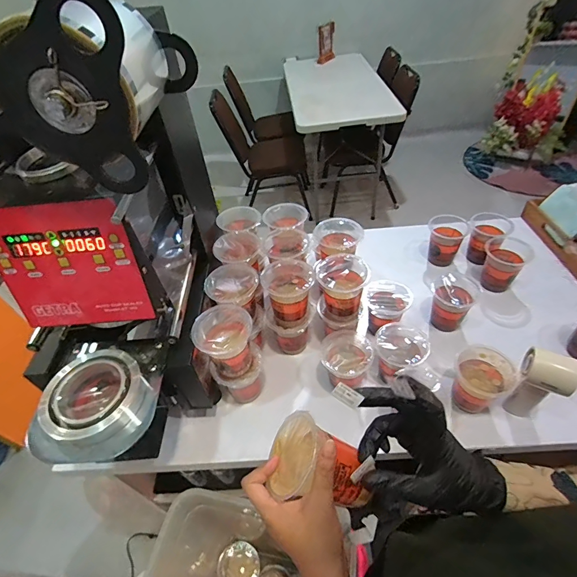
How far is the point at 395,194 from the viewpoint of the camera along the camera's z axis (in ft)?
7.805

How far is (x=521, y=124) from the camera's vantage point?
2.232 m

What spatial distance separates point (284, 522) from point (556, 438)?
499 millimetres

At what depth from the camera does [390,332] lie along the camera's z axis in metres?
0.636

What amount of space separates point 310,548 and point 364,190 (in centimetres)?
218.7

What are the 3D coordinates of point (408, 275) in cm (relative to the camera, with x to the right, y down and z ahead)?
(29.6, -3.3, 86.6)

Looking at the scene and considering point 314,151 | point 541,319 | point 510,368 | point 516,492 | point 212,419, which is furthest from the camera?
point 314,151

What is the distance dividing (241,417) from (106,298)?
0.324m

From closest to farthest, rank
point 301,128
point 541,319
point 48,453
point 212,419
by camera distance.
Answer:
point 48,453 → point 212,419 → point 541,319 → point 301,128

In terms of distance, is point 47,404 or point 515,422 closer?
point 47,404

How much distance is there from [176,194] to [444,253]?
602 mm

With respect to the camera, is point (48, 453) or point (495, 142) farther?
point (495, 142)

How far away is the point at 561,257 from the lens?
0.819 metres

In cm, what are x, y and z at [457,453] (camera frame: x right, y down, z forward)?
(17.0, 16.6, 35.3)

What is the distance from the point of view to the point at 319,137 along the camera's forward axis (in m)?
2.100

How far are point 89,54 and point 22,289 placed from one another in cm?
32.3

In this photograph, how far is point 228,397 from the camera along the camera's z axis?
26.20 inches

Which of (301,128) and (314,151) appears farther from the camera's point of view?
(314,151)

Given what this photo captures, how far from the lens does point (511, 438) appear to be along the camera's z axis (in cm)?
58.8

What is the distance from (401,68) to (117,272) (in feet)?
7.816

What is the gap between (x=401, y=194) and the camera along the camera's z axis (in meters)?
2.419

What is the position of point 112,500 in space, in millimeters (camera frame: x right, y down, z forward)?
(-588, 707, 1174)

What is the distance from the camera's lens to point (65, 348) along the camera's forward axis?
0.551 metres
